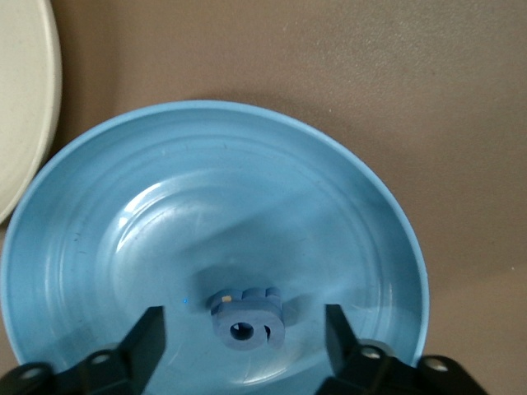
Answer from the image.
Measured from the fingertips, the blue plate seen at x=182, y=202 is 6.6 cm away.
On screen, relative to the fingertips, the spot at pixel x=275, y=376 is lower.
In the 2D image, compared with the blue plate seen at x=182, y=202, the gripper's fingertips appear lower.
